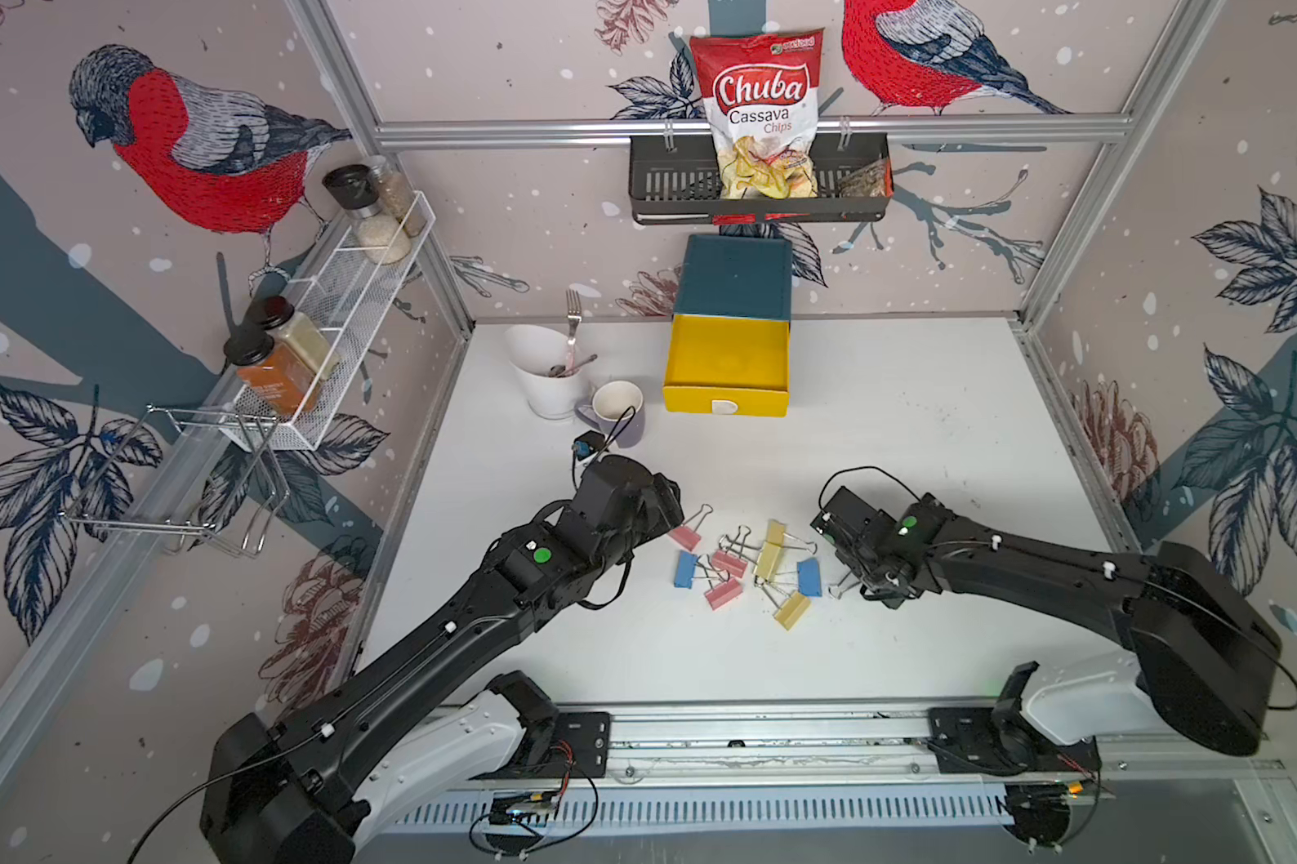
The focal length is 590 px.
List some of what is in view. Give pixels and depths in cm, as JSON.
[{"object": "pink binder clip", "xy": [730, 560], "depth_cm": 90.0}, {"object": "pink binder clip", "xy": [716, 595], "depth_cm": 86.2}, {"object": "metal fork", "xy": [573, 301], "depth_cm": 104.0}, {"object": "white utensil cup", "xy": [538, 355], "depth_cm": 105.3}, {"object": "black lid spice jar", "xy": [381, 238], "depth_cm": 84.2}, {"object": "small clear spice jar", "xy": [398, 201], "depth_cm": 86.9}]
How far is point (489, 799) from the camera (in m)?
0.717
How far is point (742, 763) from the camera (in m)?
0.735
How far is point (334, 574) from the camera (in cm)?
87.0
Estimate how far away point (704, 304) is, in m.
0.939
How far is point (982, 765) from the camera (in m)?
0.724
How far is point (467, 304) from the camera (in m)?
1.246
